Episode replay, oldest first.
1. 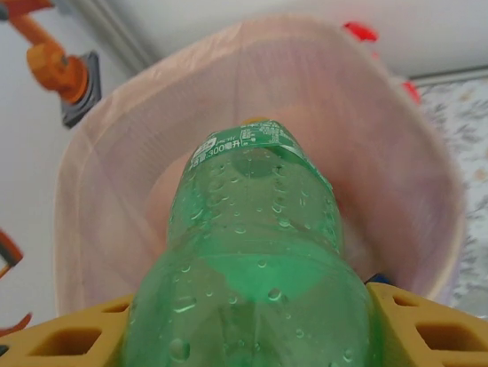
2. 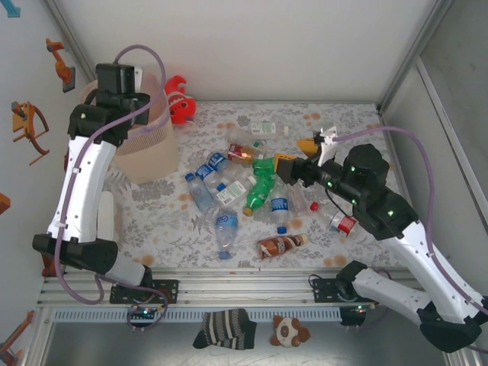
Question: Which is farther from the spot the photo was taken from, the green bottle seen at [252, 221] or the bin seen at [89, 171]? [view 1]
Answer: The farther one is the bin.

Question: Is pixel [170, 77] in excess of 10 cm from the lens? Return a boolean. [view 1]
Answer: true

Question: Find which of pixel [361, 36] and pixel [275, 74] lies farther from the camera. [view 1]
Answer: Pixel [361, 36] is more distant.

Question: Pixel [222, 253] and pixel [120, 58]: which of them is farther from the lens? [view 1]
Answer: Pixel [120, 58], by depth.

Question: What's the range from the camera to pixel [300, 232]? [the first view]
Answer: Estimated at 8.0 cm.

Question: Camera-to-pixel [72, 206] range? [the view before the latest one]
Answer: Maybe 27.9 cm.

